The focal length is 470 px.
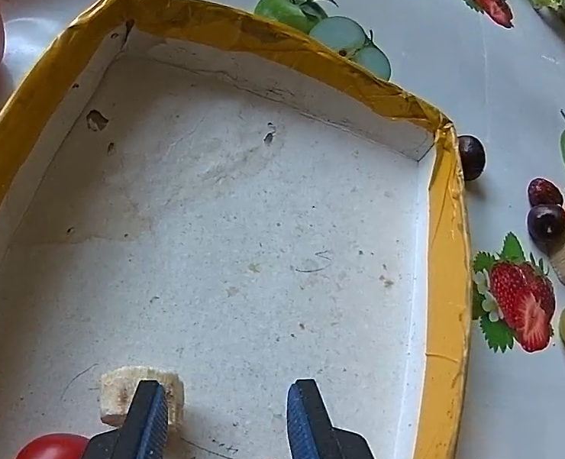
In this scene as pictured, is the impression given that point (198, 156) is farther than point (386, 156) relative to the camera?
No

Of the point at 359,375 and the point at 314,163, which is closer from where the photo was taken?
the point at 359,375

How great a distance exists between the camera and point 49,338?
0.521 feet

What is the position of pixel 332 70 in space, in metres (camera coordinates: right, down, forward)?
(0.027, -0.081, 0.231)

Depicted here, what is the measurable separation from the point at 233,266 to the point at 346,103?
0.358 feet

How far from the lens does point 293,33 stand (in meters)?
0.221

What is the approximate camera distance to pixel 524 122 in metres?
0.318

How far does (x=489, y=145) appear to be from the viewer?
0.297 metres

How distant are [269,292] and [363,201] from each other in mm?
72

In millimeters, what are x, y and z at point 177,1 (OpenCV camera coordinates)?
(-47, -110, 202)

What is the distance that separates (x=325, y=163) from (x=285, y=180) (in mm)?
26

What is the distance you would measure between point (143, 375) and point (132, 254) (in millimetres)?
62

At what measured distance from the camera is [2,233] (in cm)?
16.1

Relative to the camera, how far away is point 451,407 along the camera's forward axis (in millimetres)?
162

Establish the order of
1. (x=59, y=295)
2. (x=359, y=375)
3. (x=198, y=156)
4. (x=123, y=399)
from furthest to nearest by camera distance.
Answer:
(x=198, y=156), (x=359, y=375), (x=59, y=295), (x=123, y=399)

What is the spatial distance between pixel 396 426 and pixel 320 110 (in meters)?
0.162

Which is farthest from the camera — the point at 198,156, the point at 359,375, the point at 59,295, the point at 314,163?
the point at 314,163

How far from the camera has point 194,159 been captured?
0.215 meters

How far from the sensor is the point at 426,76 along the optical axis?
0.295 meters

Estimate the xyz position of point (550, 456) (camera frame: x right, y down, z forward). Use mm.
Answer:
(154, 120, 210)

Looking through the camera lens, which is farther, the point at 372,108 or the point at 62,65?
the point at 372,108

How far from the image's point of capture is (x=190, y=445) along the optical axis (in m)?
0.159

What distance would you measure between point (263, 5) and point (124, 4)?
0.334ft
